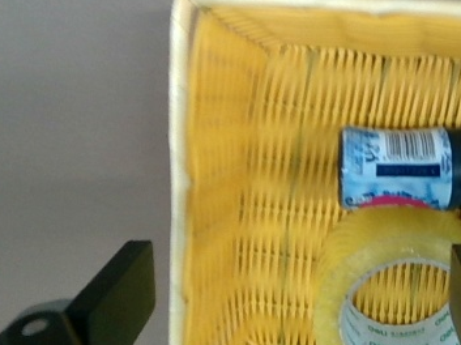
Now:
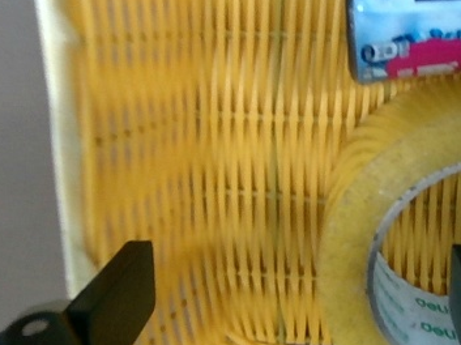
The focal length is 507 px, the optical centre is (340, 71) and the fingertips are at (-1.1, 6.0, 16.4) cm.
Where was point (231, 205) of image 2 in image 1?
[257, 261]
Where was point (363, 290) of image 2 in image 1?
[337, 325]
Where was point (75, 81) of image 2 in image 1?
[187, 206]
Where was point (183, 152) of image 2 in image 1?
[232, 230]
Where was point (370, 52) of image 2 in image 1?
[350, 200]
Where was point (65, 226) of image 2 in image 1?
[173, 281]
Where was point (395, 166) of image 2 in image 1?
[359, 260]
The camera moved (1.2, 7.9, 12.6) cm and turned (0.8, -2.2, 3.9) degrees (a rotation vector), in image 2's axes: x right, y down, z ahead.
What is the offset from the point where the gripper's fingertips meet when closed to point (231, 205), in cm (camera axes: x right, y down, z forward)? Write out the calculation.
Match in image 1: (257, 261)
Lens distortion: small
With the camera's turn undone = (257, 261) rotated by (-0.8, 2.2, -3.9) degrees = (290, 273)
Shift in y = 273 − 205 = 68 px
Pixels from centre = 273 − 71 = 202 px
Depth = (focal length × move down − pixels from centre × move ahead) ÷ shift = (507 × 7.9 − 202 × 12.6) ÷ 68 = (4005.3 − 2545.2) ÷ 68 = 1460.1 ÷ 68 = 21.5 cm
Right of the camera = (x − centre x) × depth ÷ focal length = (231 − 340) × 21.5 ÷ 507 = -4.6 cm
Down from the camera = (y − centre y) × depth ÷ focal length = (205 − 71) × 21.5 ÷ 507 = 5.7 cm
Offset = (right, down, depth) − fingertips = (-4.6, 5.7, 21.5) − (-1.1, 6.0, 16.4) = (-3.5, -0.3, 5.1) cm
Is that point where the fingertips would close? no
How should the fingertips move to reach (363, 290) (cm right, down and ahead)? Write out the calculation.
Match in image 1: (337, 325)
Lens distortion: small
With the camera's turn undone = (337, 325) rotated by (-0.8, 2.2, -3.9) degrees = (374, 333)
Shift in y = 333 − 290 = 43 px
Pixels from centre = 333 − 71 = 262 px
Depth = (focal length × move down − pixels from centre × move ahead) ÷ shift = (507 × 7.9 − 262 × 12.6) ÷ 43 = (4005.3 − 3301.2) ÷ 43 = 704.1 ÷ 43 = 16.4 cm
Right of the camera = (x − centre x) × depth ÷ focal length = (363 − 340) × 16.4 ÷ 507 = 0.7 cm
Down from the camera = (y − centre y) × depth ÷ focal length = (290 − 71) × 16.4 ÷ 507 = 7.1 cm
Offset = (right, down, depth) − fingertips = (0.7, 7.1, 16.4) − (-1.1, 6.0, 16.4) = (1.8, 1.1, 0.0) cm
Is that point where the fingertips would close? maybe
